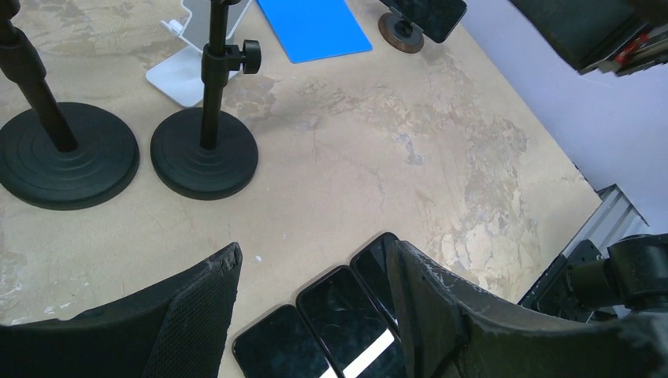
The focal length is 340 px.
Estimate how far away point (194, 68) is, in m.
0.413
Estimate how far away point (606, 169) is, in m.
0.672
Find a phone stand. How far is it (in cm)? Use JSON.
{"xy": [402, 31], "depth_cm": 60.4}
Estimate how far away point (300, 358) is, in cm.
32.2
